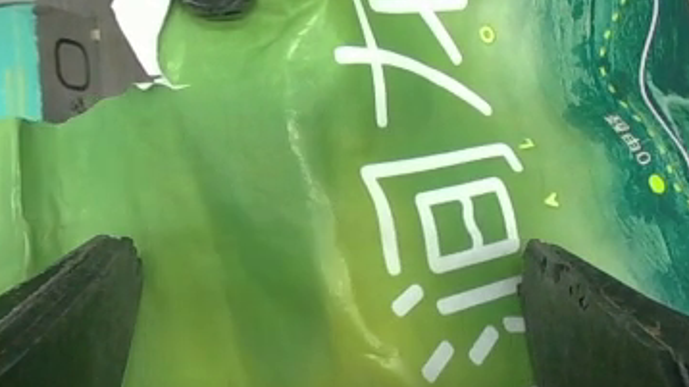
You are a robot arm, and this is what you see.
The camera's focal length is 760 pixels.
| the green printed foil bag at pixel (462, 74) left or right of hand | Right. |
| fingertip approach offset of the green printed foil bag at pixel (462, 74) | 3.2cm. |
